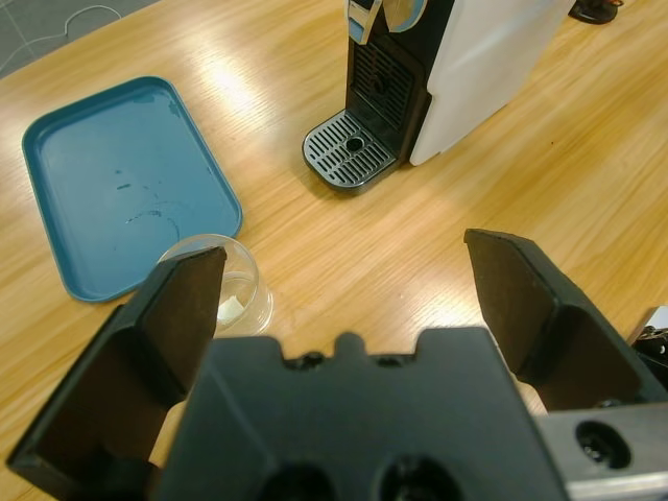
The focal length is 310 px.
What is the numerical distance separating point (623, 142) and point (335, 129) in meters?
0.362

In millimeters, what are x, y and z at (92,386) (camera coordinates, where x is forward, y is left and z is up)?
(63, 51, -24)

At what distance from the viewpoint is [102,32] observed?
388 millimetres

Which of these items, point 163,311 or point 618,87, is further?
point 618,87

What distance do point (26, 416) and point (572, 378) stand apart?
1.233 feet

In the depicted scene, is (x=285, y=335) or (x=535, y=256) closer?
(x=535, y=256)

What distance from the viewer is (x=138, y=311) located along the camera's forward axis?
0.075m

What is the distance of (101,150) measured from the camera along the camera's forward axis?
33.1cm

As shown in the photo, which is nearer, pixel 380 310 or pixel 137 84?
pixel 380 310

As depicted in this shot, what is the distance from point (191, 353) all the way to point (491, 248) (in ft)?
0.325

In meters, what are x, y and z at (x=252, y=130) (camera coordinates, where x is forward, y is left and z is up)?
(0.353, 0.101, 0.159)

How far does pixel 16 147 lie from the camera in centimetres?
32.7

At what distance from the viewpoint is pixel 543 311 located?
3.03 inches

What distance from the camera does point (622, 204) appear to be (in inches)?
13.72

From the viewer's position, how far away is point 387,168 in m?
0.319

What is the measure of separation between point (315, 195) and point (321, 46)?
0.222 metres

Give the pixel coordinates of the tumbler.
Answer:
(224, 284)

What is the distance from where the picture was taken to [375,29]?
0.233 m
